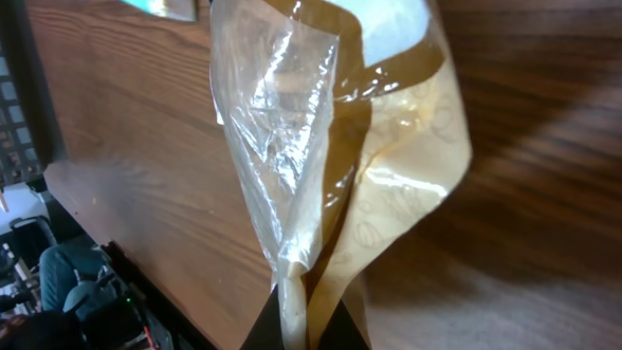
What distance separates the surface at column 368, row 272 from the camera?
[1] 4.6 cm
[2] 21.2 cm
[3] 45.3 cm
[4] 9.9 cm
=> 2
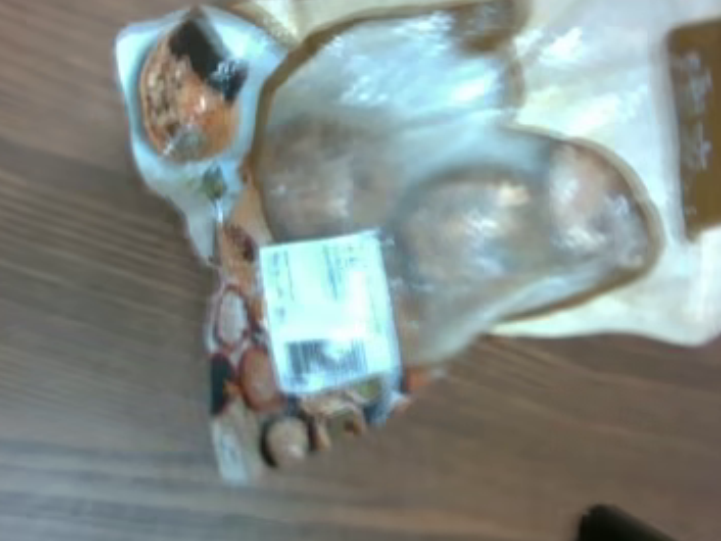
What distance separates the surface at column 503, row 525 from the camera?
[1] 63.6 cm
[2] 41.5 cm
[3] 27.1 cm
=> 3
